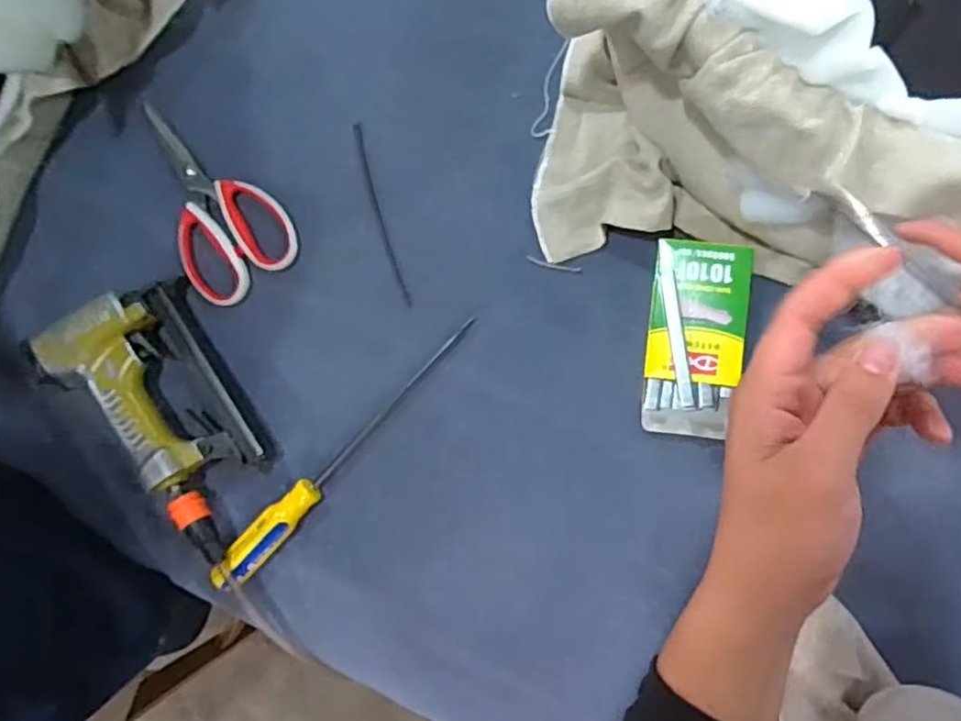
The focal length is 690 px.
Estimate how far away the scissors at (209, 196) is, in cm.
60.0
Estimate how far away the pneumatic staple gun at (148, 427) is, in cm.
58.4
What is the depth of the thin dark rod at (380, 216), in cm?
59.6
